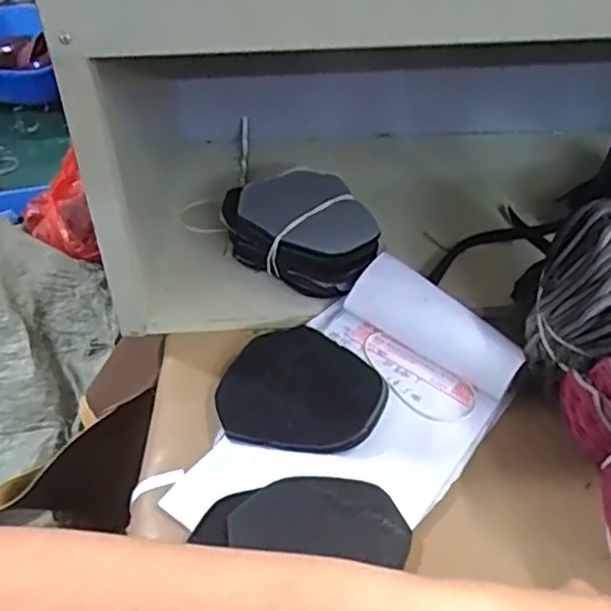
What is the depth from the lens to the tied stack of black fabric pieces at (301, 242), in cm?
52.9
